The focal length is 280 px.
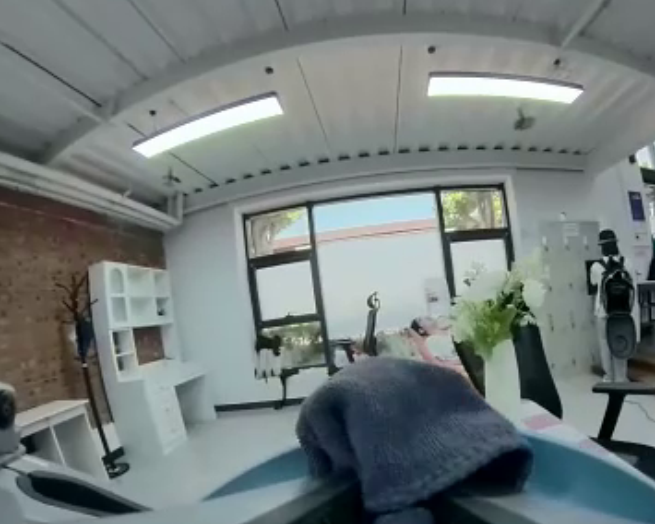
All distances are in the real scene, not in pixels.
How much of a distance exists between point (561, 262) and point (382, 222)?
7.325 feet

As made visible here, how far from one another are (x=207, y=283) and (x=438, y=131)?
3.306 m

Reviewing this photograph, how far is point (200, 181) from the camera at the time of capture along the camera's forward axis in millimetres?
3651

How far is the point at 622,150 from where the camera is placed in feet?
7.162

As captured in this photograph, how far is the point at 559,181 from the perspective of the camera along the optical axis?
9.713 ft

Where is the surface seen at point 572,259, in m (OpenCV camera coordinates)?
(2.690, -0.194, 2.419)

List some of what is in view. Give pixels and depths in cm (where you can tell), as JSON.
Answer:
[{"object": "cloth", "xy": [403, 428], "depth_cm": 7.4}, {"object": "plate", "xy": [633, 499]}]

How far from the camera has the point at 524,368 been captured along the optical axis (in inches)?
32.75

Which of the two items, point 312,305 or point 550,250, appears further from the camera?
point 312,305

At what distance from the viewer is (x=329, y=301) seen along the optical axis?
3.610 m

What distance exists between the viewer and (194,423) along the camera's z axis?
3.162 meters

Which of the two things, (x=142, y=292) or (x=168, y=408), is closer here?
(x=168, y=408)

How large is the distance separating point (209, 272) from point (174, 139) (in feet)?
6.458

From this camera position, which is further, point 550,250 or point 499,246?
point 499,246

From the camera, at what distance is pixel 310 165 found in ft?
11.875

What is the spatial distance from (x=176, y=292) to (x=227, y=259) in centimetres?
88.6

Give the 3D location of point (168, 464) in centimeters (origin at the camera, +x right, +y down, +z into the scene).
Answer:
(-159.3, 172.3, 208.7)

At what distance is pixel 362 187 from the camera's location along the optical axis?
3.580m
